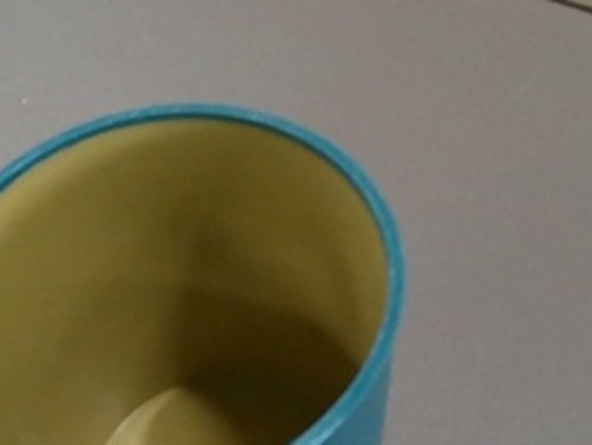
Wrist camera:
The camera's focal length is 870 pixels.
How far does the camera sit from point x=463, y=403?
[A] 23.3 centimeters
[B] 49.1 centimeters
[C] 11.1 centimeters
[A] 23.3 centimeters

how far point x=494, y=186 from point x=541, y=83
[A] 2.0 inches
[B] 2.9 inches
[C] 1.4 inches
[A] 2.0 inches

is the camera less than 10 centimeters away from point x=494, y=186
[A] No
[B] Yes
[A] No

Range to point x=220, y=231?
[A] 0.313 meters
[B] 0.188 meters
[B] 0.188 meters

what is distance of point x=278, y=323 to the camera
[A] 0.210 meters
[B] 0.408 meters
[A] 0.210 meters

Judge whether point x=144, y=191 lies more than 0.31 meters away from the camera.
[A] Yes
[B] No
[B] No

